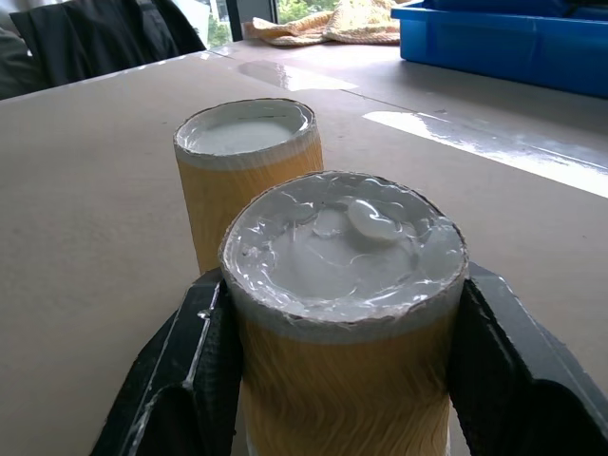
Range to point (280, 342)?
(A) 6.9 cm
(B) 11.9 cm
(A) 6.9 cm
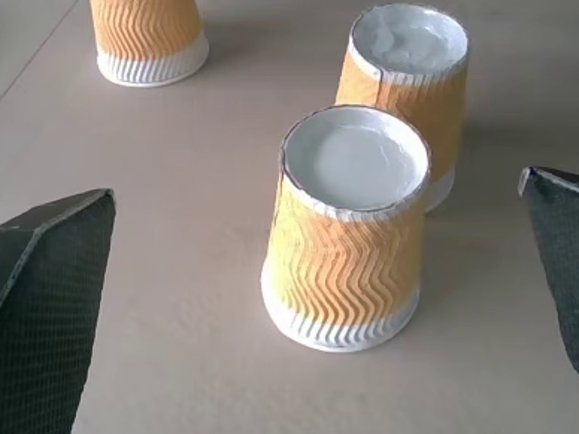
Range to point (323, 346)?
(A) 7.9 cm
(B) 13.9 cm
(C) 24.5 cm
(C) 24.5 cm
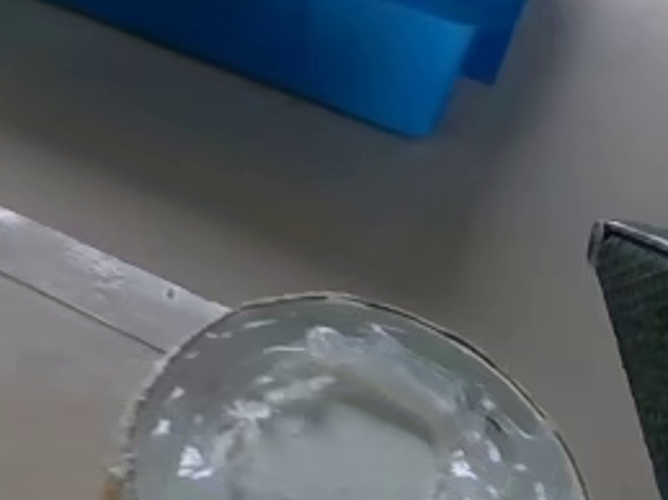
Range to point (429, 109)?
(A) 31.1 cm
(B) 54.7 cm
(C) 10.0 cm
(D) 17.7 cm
(A) 31.1 cm
